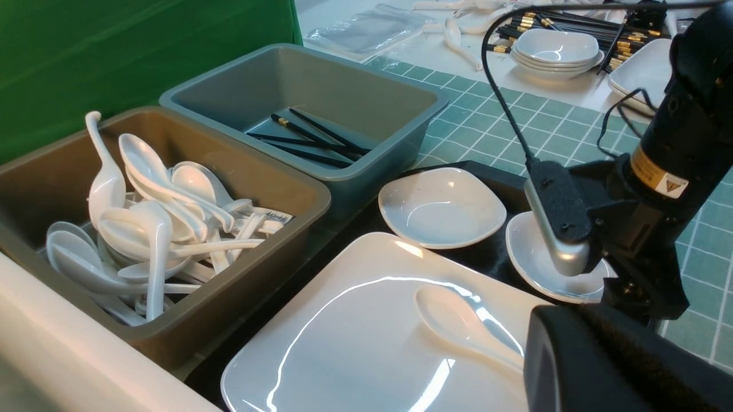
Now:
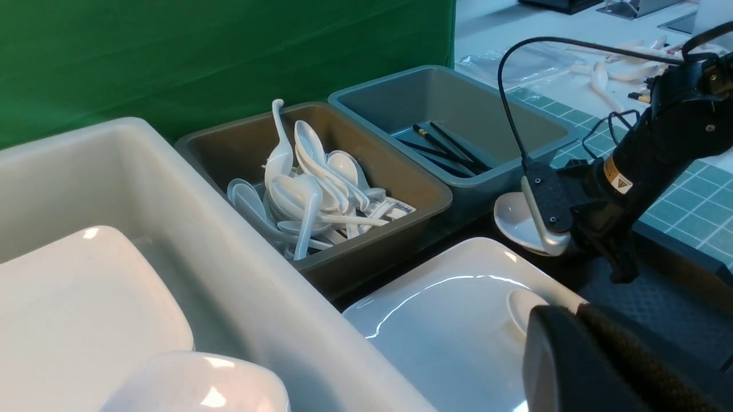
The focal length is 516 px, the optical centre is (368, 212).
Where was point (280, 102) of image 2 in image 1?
[96, 114]
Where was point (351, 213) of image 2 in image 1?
[214, 238]
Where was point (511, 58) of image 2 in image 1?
[361, 26]
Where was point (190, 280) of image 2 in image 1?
[13, 372]
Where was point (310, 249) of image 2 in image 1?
[169, 296]
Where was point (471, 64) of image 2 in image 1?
[320, 38]
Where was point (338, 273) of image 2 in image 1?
[212, 316]
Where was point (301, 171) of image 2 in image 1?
[139, 197]
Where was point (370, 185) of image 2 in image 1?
[232, 197]
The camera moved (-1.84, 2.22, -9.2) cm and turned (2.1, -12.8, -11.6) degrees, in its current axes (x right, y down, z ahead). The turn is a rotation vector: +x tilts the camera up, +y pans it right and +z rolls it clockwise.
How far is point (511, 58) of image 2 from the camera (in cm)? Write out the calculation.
In image 1: (361, 26)
Lens distortion: small
Without the rotation = (361, 26) rotated by (-2.1, 12.8, 11.6) degrees = (513, 56)
Disparity in x = 513 - 511 = 2 px, too small to triangulate
Depth ≈ 114.7 cm
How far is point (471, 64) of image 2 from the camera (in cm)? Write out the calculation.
In image 1: (320, 38)
Lens distortion: small
Without the rotation = (320, 38) rotated by (-2.1, 12.8, 11.6) degrees = (469, 62)
Disparity in x = 469 - 471 = -2 px, too small to triangulate
Depth ≈ 113.1 cm
